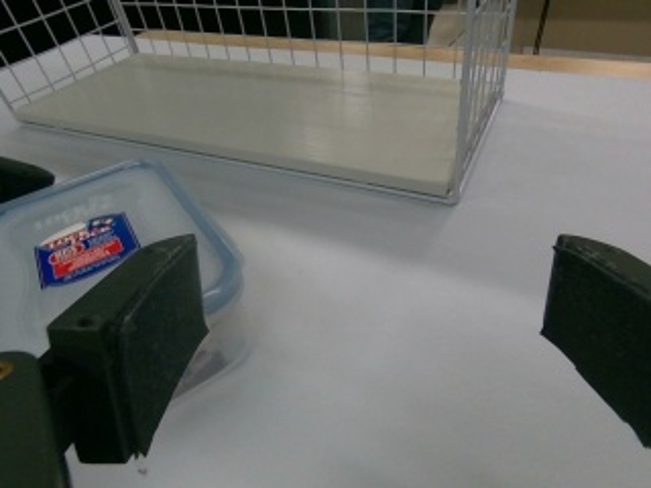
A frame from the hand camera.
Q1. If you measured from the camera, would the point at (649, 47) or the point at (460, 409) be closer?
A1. point at (460, 409)

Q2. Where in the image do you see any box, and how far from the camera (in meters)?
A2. (72, 265), 0.174 meters

